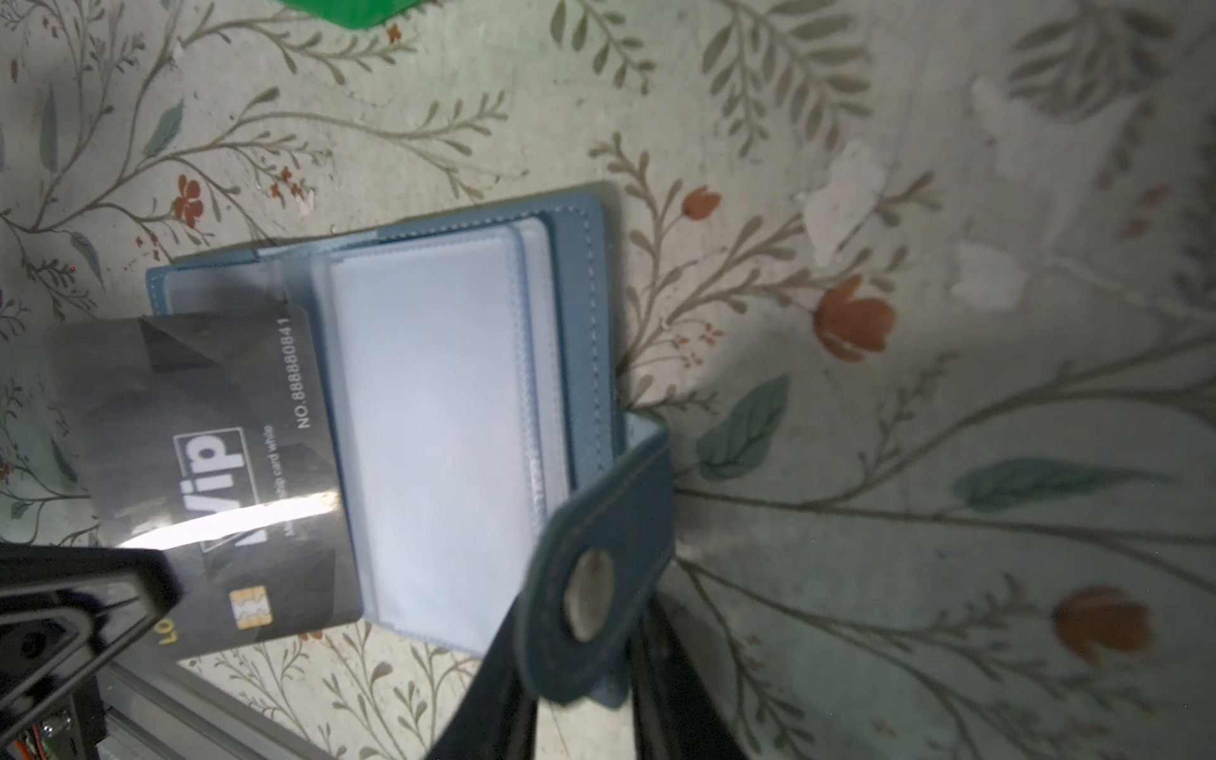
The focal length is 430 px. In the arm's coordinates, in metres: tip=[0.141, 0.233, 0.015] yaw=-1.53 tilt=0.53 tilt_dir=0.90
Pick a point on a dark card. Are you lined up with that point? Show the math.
Dark card: pixel (217, 453)
Where the gripper would land: (593, 596)
Gap right in the image ≈ -0.091 m
Gap up in the image ≈ 0.029 m
Image right, in the arm's axes = (cos(yaw), sin(yaw)) = (cos(-1.53), sin(-1.53)) = (0.041, -0.999)
Image up, in the arm's axes = (-sin(yaw), cos(yaw)) = (0.999, 0.041)
Move = gap right × image right + gap up × image up = -0.091 × (0.041, -0.999) + 0.029 × (0.999, 0.041) = (0.025, 0.092) m
New position = tip + move = (0.141, 0.233) + (0.025, 0.092) = (0.166, 0.325) m
Distance to move = √(0.025² + 0.092²) = 0.095 m
Lined up (within 0.02 m)? 0.095 ≥ 0.02, so no
